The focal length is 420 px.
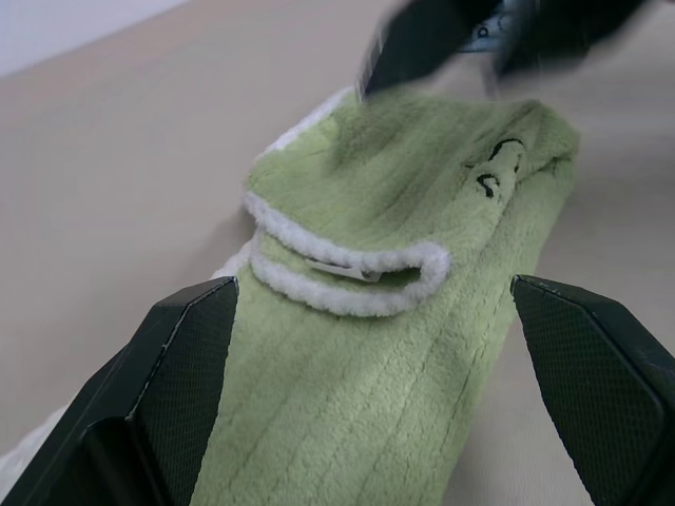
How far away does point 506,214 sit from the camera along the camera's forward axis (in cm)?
16.7

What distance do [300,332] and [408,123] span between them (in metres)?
0.125

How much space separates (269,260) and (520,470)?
109 mm

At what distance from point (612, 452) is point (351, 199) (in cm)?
13.5

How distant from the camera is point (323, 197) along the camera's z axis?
0.185m

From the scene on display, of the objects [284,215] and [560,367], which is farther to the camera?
[284,215]

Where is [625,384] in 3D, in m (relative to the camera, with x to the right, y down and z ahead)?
(0.044, 0.020, 0.063)

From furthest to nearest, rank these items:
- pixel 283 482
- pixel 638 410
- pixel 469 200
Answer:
pixel 469 200
pixel 283 482
pixel 638 410

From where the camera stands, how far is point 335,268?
15.3 centimetres

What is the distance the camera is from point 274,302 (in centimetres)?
15.6

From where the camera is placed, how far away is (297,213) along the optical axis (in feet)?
0.579

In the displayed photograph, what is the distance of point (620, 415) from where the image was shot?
64mm

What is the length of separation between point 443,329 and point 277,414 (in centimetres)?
5.8

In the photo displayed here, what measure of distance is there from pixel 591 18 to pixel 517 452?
13.2cm

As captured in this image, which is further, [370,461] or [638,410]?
[370,461]

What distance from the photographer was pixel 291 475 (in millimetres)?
110

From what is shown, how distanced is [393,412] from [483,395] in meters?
0.028

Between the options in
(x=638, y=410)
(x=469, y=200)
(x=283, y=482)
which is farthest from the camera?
(x=469, y=200)

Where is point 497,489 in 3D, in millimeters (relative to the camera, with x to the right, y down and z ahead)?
(42, 61, 107)

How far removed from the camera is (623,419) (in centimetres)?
6.3

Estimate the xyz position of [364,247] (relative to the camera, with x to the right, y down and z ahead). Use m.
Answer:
(0.010, -0.003, 0.153)

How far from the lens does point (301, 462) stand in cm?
11.2

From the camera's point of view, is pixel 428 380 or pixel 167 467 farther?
pixel 428 380
